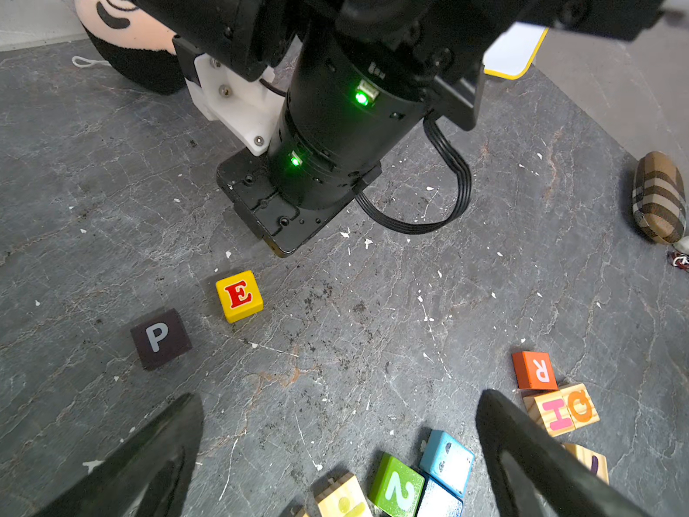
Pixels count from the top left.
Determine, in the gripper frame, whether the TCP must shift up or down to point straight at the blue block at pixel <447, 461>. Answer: Move the gripper down.
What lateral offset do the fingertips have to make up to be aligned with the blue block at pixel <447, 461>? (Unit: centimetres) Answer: Something like 7.8 centimetres to the right.
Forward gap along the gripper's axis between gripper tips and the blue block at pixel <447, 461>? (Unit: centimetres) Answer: Looks like 6.2 centimetres.
